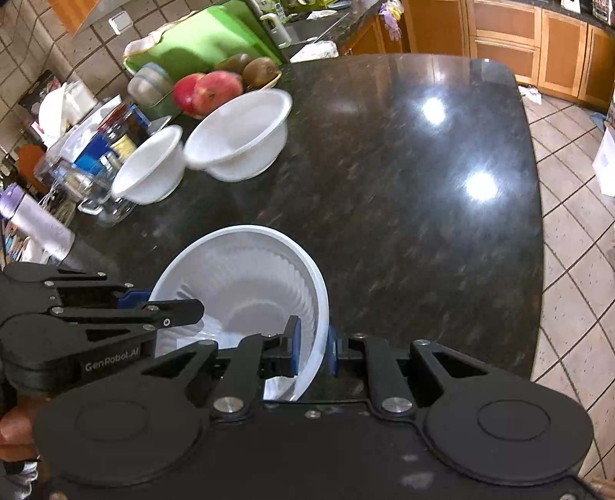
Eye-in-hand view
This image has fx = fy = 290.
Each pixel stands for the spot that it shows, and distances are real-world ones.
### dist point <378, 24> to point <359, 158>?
153.4 cm

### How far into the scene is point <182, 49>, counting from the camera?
44.3 cm

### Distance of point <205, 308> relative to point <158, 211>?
19.7 cm

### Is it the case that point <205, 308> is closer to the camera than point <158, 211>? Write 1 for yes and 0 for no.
1

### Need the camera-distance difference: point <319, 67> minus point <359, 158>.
13.6 cm

